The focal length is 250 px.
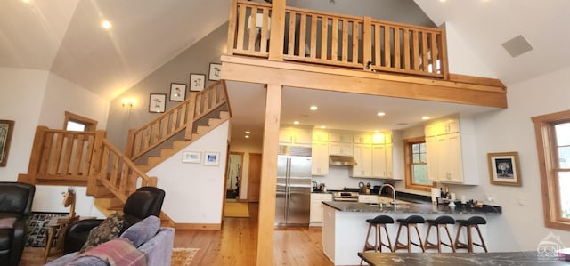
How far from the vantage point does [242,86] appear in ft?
11.3

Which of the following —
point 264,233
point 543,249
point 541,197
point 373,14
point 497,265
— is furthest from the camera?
point 373,14

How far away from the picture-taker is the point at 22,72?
4.35 metres

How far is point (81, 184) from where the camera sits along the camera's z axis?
4328 millimetres

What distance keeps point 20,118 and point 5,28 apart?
146cm

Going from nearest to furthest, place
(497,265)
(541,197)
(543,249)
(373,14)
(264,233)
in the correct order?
1. (497,265)
2. (543,249)
3. (264,233)
4. (541,197)
5. (373,14)

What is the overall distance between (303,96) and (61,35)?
4.03 m

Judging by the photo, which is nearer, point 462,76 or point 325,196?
point 462,76

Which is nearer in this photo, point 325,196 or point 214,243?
point 214,243

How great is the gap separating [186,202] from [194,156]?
0.98m

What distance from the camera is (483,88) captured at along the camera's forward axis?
151 inches

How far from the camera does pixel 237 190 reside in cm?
1051

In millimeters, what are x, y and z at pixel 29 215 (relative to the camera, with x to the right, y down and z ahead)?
(-3428, 1113, 3354)

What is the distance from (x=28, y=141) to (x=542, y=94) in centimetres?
799

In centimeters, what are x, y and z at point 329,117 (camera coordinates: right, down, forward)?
(90, -31, 511)

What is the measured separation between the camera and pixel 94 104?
5.76 metres

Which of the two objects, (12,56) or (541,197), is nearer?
(541,197)

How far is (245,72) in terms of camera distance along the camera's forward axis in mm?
3199

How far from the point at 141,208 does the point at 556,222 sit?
5.32 metres

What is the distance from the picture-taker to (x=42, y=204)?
4066mm

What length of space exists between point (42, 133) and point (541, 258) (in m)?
6.51

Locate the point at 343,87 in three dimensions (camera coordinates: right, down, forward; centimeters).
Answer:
(79, -62, 339)

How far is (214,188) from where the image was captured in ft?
17.6
